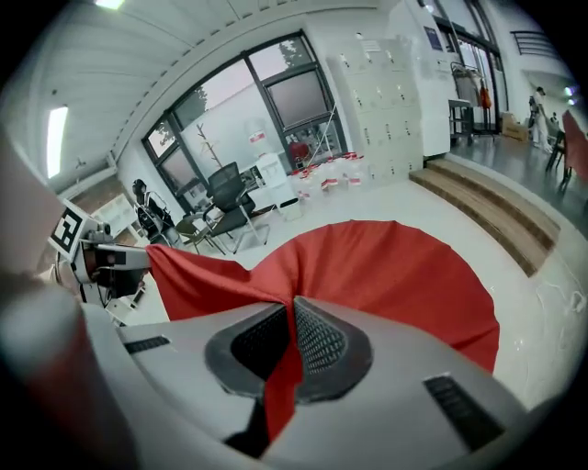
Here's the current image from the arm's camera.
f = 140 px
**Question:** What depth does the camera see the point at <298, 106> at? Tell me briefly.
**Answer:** About 1.68 meters.

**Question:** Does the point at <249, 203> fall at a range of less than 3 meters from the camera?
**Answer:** Yes.

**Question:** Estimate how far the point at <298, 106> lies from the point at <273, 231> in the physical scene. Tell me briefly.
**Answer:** It comes to 1.90 meters.

